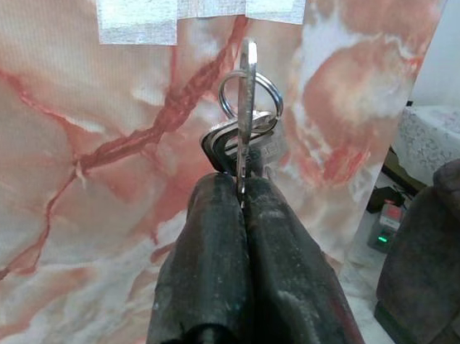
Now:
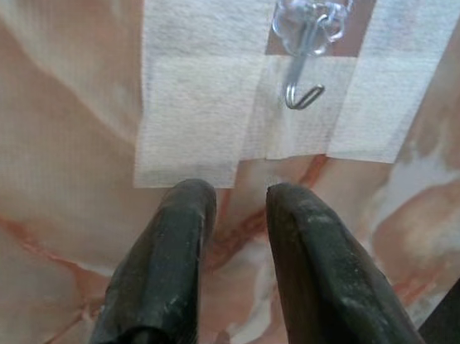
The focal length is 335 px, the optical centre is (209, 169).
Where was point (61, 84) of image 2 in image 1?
out of view
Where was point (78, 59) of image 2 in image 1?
out of view
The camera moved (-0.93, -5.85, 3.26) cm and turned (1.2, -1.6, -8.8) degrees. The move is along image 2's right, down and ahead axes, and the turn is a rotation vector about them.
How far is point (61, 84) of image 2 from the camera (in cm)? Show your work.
Same point in image 1: out of view, so can't triangulate
Estimated depth ≈ 9.0 cm
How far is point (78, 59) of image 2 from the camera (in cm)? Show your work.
Same point in image 1: out of view, so can't triangulate
Estimated depth ≈ 8.8 cm
